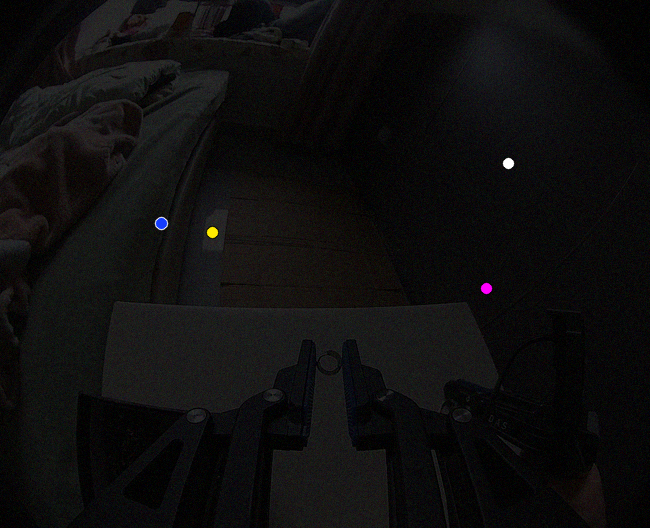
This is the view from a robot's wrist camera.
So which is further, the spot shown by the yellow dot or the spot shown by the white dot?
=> The spot shown by the yellow dot, it's more distant.
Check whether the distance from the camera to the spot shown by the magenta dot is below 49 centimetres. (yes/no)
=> No
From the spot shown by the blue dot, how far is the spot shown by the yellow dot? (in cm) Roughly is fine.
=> 51 centimetres
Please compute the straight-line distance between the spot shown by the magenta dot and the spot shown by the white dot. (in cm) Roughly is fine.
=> It comes to 39 centimetres.
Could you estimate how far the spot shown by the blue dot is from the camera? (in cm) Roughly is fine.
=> Close to 34 centimetres.
